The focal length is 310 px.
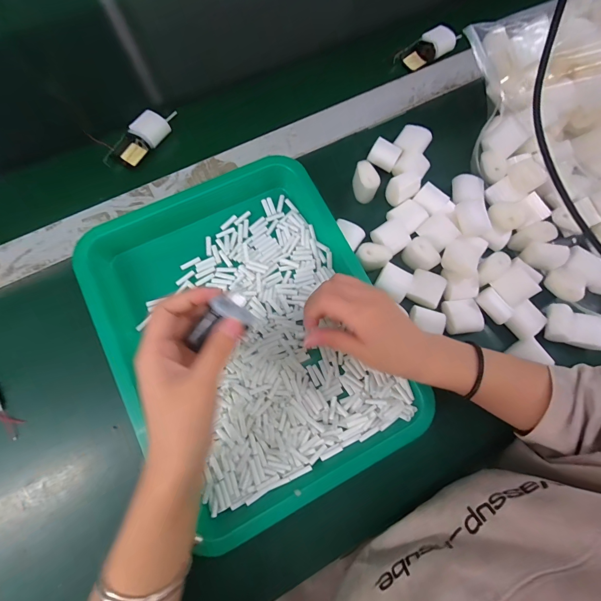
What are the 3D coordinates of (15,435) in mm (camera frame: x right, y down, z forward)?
(-277, 131, 301)

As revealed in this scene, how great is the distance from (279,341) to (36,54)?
109.9 centimetres

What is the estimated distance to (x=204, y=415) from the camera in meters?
0.20

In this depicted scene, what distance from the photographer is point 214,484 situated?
11.37 inches

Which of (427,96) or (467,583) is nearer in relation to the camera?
(467,583)

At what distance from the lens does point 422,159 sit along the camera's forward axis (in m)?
0.38

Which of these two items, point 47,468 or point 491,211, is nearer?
point 47,468

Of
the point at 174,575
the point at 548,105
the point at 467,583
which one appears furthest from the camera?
the point at 548,105

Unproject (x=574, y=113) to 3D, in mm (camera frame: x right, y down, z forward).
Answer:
(326, -222, 367)

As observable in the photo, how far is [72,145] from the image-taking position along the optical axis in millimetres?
1001

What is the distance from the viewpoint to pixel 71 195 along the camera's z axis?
1.06 meters

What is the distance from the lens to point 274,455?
0.30 metres

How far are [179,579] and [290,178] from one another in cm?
37.3

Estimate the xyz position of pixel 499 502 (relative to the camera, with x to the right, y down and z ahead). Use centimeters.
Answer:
(14.2, 14.4, 22.0)

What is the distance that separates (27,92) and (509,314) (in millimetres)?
1268

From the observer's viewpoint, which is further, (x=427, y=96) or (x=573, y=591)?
(x=427, y=96)

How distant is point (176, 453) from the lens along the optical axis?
0.20m

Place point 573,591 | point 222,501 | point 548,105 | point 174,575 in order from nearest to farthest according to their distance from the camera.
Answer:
point 573,591
point 174,575
point 222,501
point 548,105

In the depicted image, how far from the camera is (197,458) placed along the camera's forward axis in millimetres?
208

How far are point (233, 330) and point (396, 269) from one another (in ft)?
0.70

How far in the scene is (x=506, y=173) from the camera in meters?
0.36

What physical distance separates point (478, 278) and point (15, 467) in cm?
50.2

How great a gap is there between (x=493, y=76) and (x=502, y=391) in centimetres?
34.6
